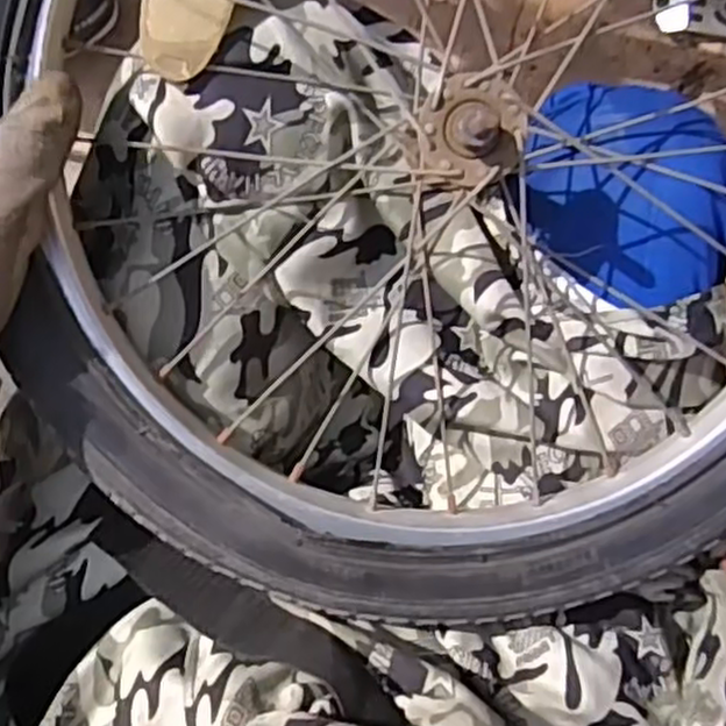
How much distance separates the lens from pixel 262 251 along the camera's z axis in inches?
14.57

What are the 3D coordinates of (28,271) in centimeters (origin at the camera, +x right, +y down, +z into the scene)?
(-13.5, -3.7, 33.1)

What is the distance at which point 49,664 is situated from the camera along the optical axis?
359mm

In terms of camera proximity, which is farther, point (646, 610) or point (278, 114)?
point (646, 610)

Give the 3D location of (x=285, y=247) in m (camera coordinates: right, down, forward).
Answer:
(-0.035, -0.053, 0.372)

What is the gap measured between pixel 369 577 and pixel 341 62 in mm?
229

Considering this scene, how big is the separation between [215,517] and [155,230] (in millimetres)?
130

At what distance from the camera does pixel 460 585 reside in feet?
1.19

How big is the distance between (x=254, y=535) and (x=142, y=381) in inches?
3.25

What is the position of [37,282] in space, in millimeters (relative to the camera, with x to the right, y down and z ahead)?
(-135, -34, 340)

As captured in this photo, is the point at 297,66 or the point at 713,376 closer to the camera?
the point at 297,66

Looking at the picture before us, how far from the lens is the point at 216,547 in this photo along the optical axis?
36.0 cm

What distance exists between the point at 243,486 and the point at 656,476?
182 millimetres

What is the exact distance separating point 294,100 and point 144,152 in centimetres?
7.1

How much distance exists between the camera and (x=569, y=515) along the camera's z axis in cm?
37.1

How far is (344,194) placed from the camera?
1.247 ft

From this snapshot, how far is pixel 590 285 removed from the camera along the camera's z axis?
0.38 metres

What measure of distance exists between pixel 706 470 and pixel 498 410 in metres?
0.09

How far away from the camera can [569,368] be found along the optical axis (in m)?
0.39

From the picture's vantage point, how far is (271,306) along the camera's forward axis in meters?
0.38
